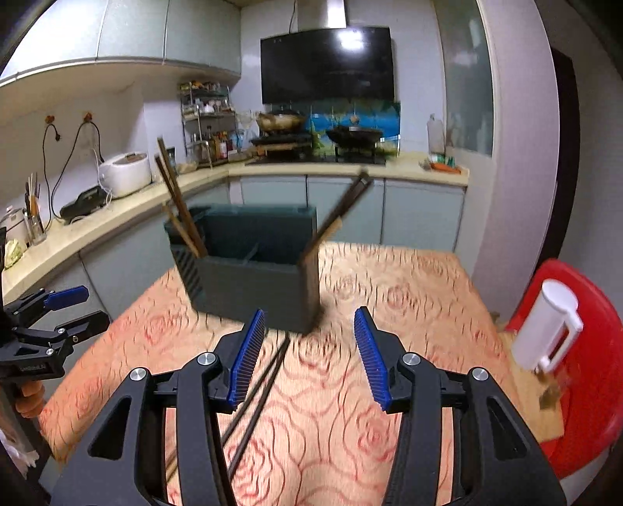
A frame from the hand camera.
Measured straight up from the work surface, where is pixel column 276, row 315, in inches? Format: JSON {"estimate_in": 1.4}
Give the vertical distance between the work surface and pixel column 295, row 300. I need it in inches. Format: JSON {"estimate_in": 2.6}
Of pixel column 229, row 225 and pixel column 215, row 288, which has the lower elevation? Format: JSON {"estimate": "pixel column 215, row 288"}
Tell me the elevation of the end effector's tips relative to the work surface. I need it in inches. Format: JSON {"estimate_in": 6.4}
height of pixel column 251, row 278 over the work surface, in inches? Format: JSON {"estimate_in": 3.7}
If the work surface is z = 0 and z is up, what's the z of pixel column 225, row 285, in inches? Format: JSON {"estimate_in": 2.9}
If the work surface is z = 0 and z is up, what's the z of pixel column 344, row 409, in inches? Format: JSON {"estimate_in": 0.0}
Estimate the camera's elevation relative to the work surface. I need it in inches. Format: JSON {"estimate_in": 10.1}
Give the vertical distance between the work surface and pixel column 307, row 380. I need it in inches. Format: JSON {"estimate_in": 0.0}
